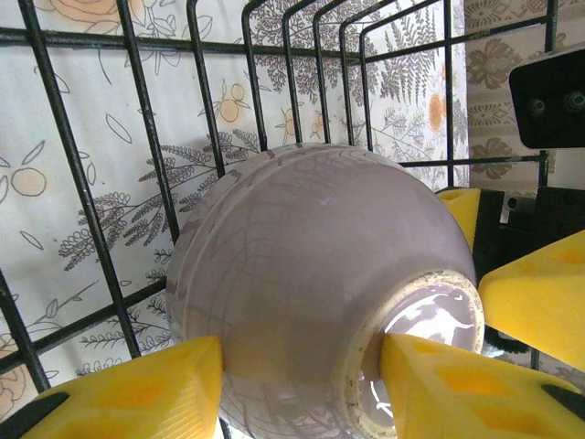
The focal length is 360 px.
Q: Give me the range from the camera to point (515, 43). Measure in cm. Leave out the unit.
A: 48.4
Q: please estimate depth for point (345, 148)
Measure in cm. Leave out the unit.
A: 12.0
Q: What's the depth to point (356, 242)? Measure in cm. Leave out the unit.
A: 9.3
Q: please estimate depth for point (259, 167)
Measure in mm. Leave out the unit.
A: 117
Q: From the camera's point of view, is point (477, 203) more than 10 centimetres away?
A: yep
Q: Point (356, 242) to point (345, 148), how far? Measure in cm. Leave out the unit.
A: 4.0
